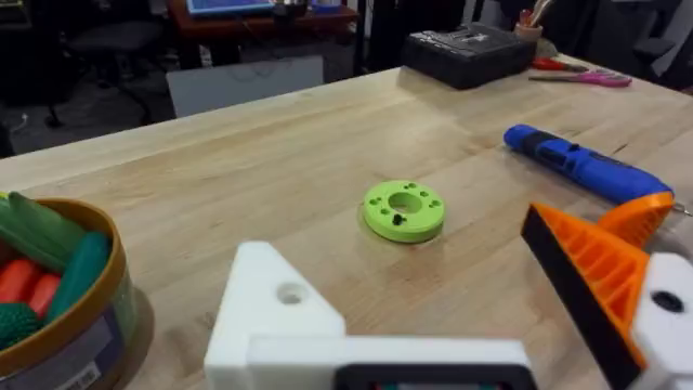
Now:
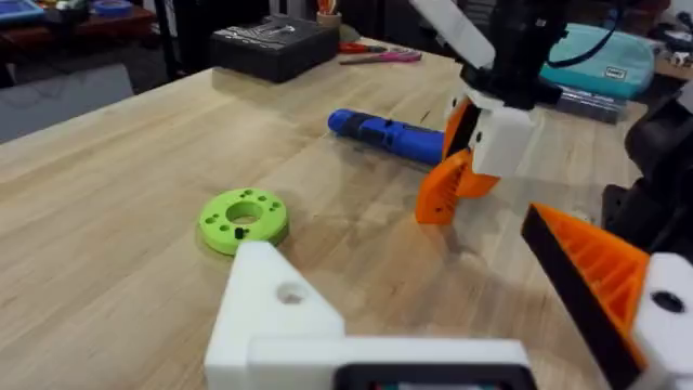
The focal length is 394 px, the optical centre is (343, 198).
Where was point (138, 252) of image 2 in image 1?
[310, 213]
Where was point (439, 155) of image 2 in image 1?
[628, 193]
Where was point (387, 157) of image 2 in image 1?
[562, 183]
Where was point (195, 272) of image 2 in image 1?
[351, 243]
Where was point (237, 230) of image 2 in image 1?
[396, 216]
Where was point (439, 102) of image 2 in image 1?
[641, 136]
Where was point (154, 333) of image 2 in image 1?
[310, 282]
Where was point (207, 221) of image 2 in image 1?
[370, 202]
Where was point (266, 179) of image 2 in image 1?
[431, 177]
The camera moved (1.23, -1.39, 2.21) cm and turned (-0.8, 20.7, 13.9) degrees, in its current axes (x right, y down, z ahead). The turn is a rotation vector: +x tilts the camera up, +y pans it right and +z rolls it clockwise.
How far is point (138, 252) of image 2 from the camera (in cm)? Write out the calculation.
Match in image 1: (310, 213)
Lens distortion: small
Without the rotation = (310, 213) rotated by (0.8, -20.7, -13.9) degrees = (161, 235)
Shift in x = 161 − 138 = 23 px
Pixels from centre = 161 − 343 = -182 px
Depth = (focal length × move right − pixels from centre × move ahead) / shift = (394 × 1.23 − (-182) × 2.21) / 23 = (484.62 − (-402.22)) / 23 = 886.84 / 23 = 38.6 cm
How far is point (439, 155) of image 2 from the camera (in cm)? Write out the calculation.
Match in image 1: (628, 193)
Lens distortion: small
Without the rotation = (628, 193) rotated by (0.8, -20.7, -13.9) degrees = (443, 147)
Shift in y = 147 − 155 = -8 px, too small to triangulate
Depth by eye ≈ 51.5 cm
